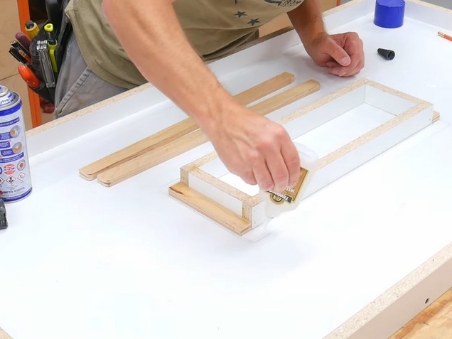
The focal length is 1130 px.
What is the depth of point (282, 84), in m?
1.966
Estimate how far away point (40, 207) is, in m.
1.616
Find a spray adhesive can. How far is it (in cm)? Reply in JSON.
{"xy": [3, 142], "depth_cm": 156.2}
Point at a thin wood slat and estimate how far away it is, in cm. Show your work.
Pixel: (198, 138)
Edge pixels: (99, 180), (318, 84)
Span in pixels = sqrt((318 - 99)^2 + (180 - 84)^2) = 239 px
Physical span ≈ 37.1 cm
Distance = focal length * physical span / span in pixels = 1130 * 37.1 / 239 = 175.4 cm
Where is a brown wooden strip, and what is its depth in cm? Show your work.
Pixel: (179, 128)
Edge pixels: (82, 175), (293, 76)
Span in pixels = sqrt((293 - 82)^2 + (175 - 76)^2) = 233 px
Physical span ≈ 36.9 cm
Distance = focal length * physical span / span in pixels = 1130 * 36.9 / 233 = 179.0 cm
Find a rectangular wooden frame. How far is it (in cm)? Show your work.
Pixel: (298, 125)
Edge pixels: (190, 205), (424, 101)
Span in pixels = sqrt((424 - 190)^2 + (205 - 101)^2) = 256 px
Physical span ≈ 38.8 cm
Distance = focal length * physical span / span in pixels = 1130 * 38.8 / 256 = 171.3 cm
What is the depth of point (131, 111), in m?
1.844
